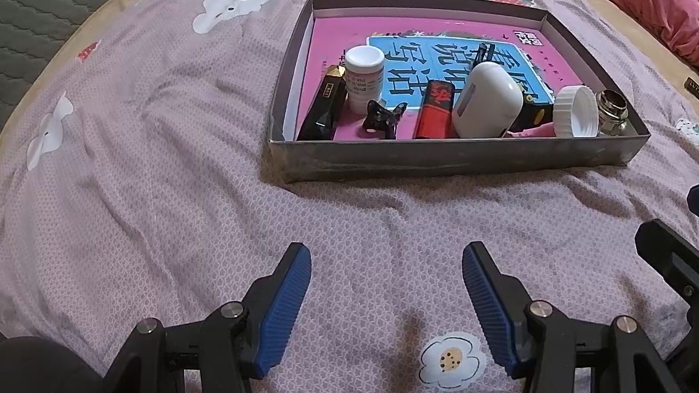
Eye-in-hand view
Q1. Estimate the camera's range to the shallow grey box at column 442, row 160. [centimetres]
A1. Estimated at 19.2 centimetres.

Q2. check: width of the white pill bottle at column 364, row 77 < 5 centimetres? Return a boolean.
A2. true

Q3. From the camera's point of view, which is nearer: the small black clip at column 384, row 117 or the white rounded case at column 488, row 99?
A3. The white rounded case is the nearer one.

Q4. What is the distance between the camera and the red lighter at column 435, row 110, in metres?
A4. Its depth is about 0.218 metres.

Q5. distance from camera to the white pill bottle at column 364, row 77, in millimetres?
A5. Roughly 198 millimetres from the viewpoint.

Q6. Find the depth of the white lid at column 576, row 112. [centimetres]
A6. Roughly 19.3 centimetres.

